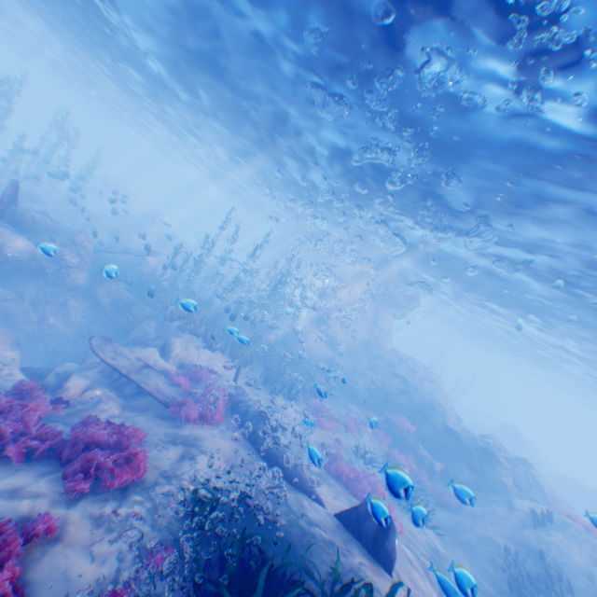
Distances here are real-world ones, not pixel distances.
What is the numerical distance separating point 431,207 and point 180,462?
14.9m

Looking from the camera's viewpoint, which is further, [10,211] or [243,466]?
[10,211]

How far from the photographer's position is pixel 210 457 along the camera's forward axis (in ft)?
26.4

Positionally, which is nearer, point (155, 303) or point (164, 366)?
point (164, 366)

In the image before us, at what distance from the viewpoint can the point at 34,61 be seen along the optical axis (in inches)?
1485

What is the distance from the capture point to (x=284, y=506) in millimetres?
6723

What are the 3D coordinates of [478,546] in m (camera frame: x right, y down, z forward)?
(7.67, 10.53, 12.69)

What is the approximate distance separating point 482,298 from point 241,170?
2526cm

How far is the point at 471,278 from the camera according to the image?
2142cm

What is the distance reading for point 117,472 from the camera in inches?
208

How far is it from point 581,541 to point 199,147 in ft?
128

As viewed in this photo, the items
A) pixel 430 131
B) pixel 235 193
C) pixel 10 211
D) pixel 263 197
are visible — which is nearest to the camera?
pixel 430 131

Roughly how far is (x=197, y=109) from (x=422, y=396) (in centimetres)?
2560

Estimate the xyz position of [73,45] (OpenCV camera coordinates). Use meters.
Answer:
(-17.35, -19.50, 22.98)

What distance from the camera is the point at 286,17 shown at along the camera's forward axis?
893 centimetres

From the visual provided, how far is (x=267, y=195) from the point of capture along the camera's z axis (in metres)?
34.4

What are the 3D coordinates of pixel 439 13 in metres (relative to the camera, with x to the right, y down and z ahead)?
(3.08, -6.20, 6.50)

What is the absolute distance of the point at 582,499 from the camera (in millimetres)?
28047

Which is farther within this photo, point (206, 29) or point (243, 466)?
point (206, 29)

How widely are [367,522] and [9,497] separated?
21.5 ft

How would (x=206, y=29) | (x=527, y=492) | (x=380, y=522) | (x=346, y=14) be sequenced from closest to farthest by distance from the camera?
(x=380, y=522)
(x=346, y=14)
(x=206, y=29)
(x=527, y=492)

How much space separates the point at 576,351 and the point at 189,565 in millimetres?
30170

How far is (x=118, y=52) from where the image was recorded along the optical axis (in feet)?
62.7
